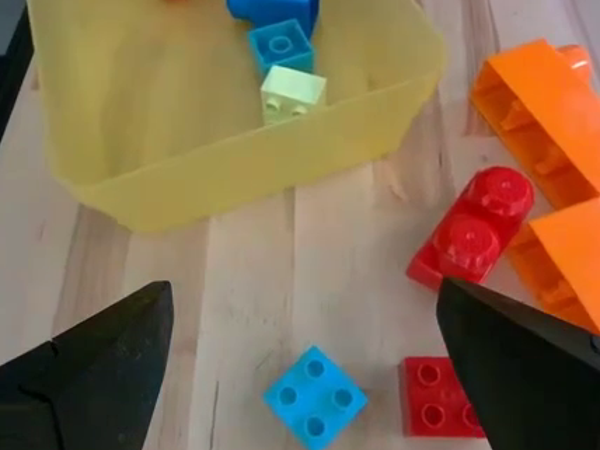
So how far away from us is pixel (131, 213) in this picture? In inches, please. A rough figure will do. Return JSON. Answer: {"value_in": 9}
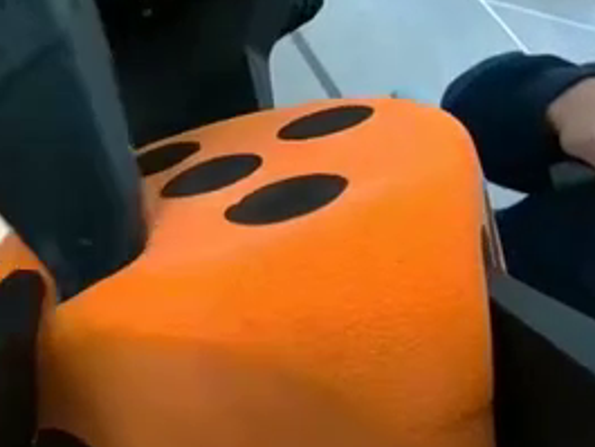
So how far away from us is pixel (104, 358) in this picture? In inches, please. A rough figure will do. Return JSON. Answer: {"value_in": 3}
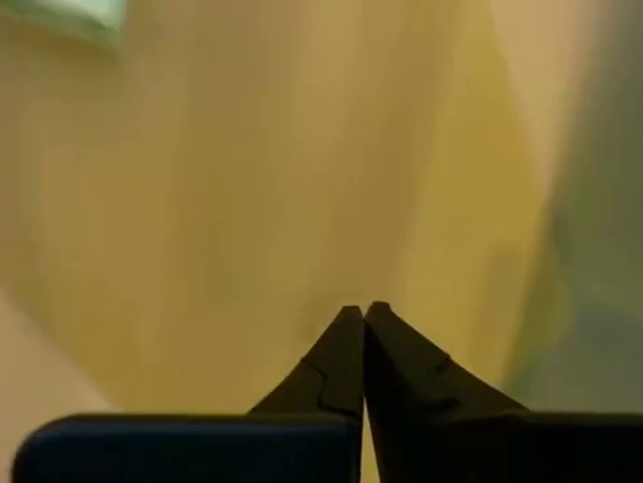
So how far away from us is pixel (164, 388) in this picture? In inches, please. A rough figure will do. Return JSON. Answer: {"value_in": 5}
